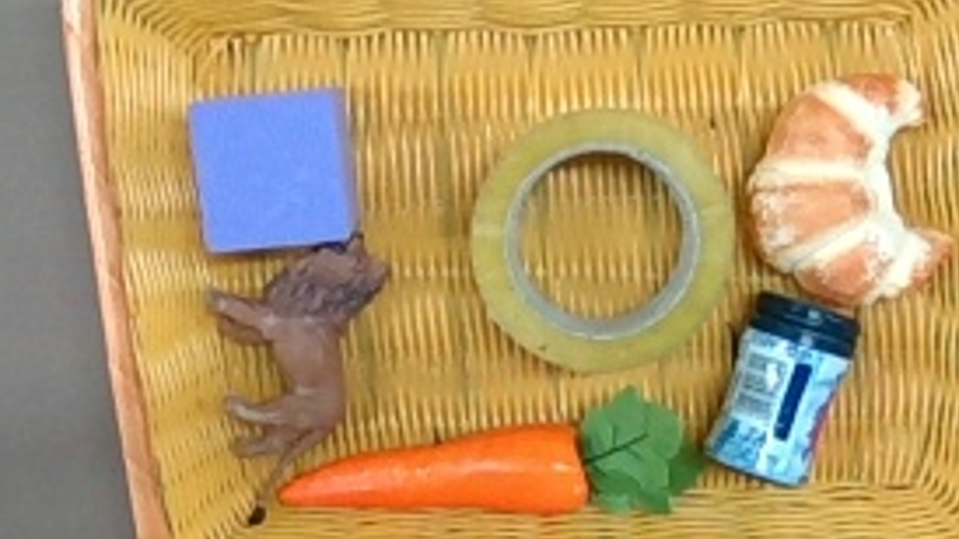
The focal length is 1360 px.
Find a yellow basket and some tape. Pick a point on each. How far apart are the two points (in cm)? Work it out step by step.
Yellow basket: at (463, 29), depth ≈ 59.6 cm
Tape: at (572, 341), depth ≈ 58.2 cm
Gap in the image plane ≈ 14.6 cm
Depth gap = 59.6 - 58.2 = 1.4 cm
Straight-line distance = √(gap in the image plane² + depth gap²) = √(14.6² + 1.4²) = 14.7 cm
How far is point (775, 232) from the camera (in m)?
0.580
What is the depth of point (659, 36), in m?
0.599
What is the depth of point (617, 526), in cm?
61.6
